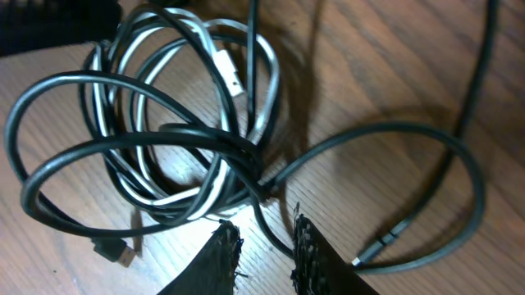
(1) Relative to the gripper, how far over to the left or right is the small plug at (386,241) in cm? Number only. Positive means right.
Solution: +7.0
(2) Still short of the small plug at (386,241) after the jaws advance 1.7 centimeters straight ahead?
Solution: Yes.
(3) distance from camera to the knot at (250,167) in cm? Number only.
Solution: 12.4
